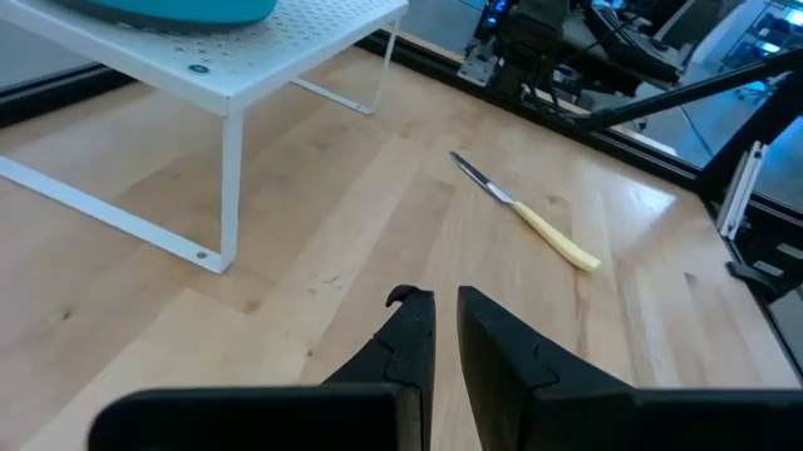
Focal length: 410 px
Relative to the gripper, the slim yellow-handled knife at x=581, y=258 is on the right.
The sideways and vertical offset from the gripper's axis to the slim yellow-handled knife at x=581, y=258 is 16.5cm to the right and 11.0cm down.
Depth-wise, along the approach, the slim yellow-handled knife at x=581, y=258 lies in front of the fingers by 27.5cm.
